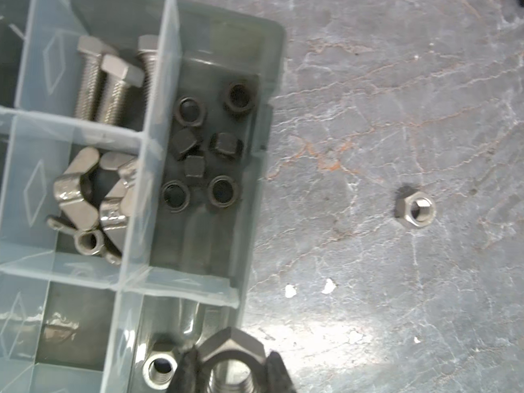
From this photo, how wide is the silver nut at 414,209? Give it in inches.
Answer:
1.1 inches
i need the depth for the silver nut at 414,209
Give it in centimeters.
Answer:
20.3 centimeters
